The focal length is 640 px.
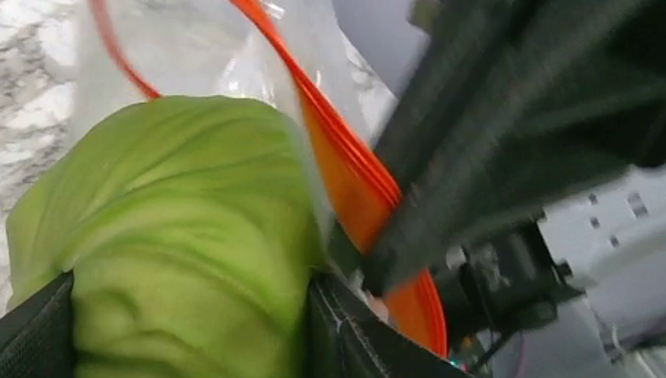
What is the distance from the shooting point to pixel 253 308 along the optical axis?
0.407 ft

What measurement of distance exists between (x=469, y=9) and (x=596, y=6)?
20 millimetres

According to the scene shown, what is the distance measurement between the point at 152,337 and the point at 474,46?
8.0 cm

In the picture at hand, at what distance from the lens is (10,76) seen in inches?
16.44

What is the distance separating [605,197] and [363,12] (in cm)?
43.2

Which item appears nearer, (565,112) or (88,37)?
(565,112)

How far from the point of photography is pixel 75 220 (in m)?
0.13

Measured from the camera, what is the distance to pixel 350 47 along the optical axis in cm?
80.0

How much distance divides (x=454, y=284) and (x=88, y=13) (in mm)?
385

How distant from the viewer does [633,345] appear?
0.85 metres

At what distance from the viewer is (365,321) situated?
4.35 inches

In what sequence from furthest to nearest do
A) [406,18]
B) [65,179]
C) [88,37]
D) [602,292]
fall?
[602,292]
[406,18]
[88,37]
[65,179]

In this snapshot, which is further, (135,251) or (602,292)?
(602,292)

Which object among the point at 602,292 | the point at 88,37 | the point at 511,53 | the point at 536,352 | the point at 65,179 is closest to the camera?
the point at 511,53

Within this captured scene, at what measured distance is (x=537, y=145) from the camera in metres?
0.15

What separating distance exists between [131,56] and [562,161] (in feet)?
1.45

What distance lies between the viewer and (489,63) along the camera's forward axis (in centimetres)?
11.8

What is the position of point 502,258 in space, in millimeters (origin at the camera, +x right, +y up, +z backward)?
(131, -55, -529)

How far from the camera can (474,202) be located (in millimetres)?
129

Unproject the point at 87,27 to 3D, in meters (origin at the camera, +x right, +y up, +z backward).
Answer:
(-0.200, 0.133, -0.496)

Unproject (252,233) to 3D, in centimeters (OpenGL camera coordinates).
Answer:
(-1.7, -0.9, -13.0)

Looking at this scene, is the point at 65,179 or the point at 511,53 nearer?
the point at 511,53
